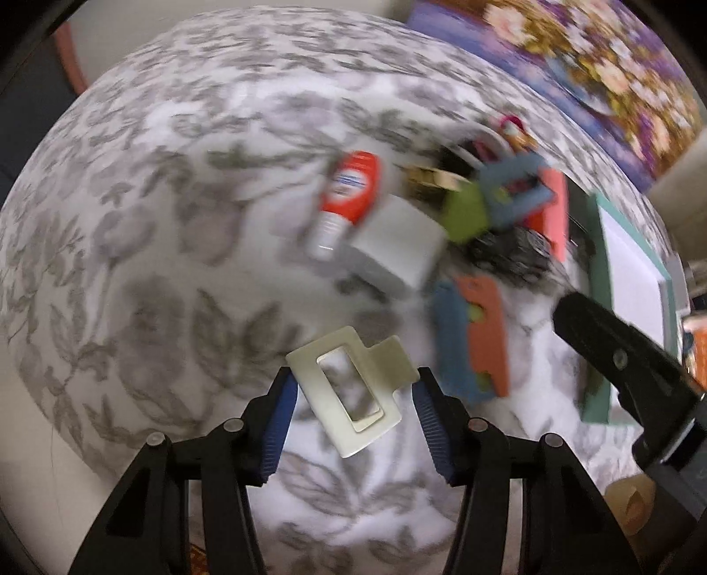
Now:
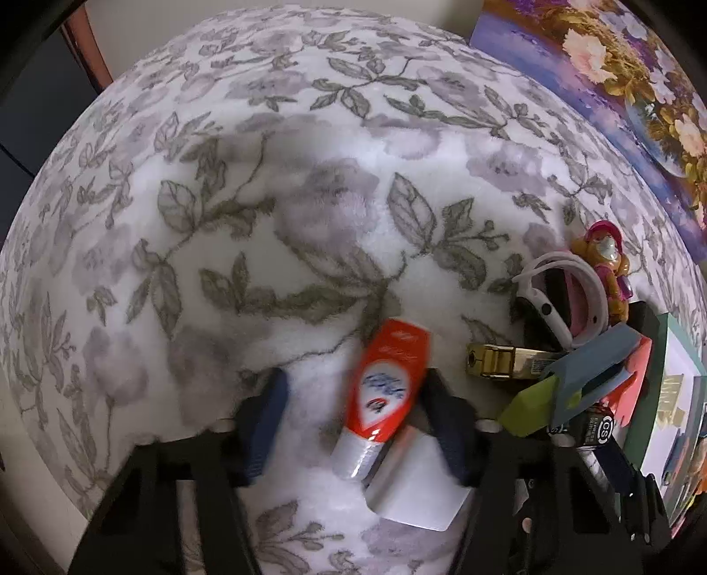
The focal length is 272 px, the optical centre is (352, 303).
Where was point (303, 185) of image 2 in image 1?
[280, 105]
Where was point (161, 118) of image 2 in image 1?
[164, 84]
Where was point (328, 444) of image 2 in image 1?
[304, 243]
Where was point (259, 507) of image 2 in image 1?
[241, 317]
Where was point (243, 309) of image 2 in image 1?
[240, 166]
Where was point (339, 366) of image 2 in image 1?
[310, 190]
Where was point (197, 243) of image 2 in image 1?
[205, 139]
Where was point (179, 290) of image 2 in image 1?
[190, 166]
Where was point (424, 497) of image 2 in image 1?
[387, 252]
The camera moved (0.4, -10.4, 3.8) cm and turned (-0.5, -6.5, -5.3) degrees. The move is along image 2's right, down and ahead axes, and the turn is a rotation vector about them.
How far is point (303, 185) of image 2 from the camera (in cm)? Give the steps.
In image 1: (280, 105)
Lens distortion: too large to triangulate
Estimated depth ≈ 14.3 cm
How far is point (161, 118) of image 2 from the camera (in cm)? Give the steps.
In image 1: (164, 84)
Lens distortion: too large to triangulate
Estimated depth ≈ 15.8 cm
